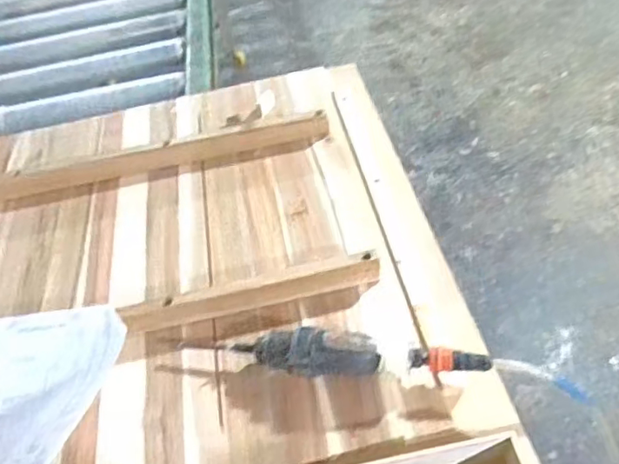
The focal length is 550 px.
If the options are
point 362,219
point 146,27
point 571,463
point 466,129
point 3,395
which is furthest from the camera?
point 466,129

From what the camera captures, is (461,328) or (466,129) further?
(466,129)

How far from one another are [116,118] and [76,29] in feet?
2.190

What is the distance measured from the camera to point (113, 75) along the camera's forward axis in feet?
4.333

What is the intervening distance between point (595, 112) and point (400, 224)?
1631 millimetres

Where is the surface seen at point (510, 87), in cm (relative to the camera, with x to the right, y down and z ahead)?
(79.9, -57.5, 219.6)

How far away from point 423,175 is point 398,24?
3.323ft

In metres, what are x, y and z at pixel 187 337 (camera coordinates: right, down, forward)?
(-0.149, 0.129, 0.676)

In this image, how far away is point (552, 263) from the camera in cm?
165.5

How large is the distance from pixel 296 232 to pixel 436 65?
1.822 metres

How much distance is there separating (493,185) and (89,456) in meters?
1.584

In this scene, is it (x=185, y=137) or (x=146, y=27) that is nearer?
(x=185, y=137)

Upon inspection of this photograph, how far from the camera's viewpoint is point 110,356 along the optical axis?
0.619m

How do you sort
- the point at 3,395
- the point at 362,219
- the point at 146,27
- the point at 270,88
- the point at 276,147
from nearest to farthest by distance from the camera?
the point at 3,395 → the point at 362,219 → the point at 276,147 → the point at 270,88 → the point at 146,27

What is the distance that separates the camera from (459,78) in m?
2.292

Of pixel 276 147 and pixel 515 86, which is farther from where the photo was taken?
pixel 515 86

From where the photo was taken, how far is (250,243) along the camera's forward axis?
77.0 cm

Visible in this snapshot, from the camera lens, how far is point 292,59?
2543 mm

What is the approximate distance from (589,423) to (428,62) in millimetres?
1593

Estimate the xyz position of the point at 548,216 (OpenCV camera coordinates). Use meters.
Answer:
(0.754, -0.048, 1.747)

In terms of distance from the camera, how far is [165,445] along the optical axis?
58.8 centimetres

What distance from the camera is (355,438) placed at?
571 mm

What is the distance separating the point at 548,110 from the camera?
207.8 cm
